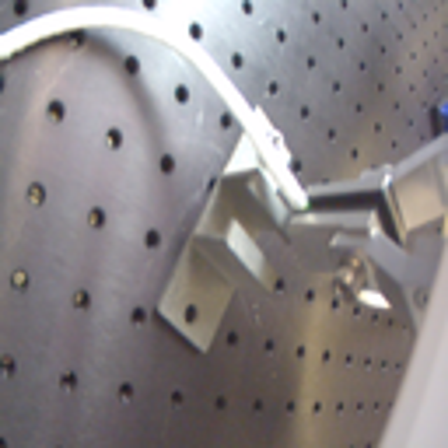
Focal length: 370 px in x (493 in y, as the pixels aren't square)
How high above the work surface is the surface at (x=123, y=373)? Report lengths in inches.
It's 0.0 inches up.
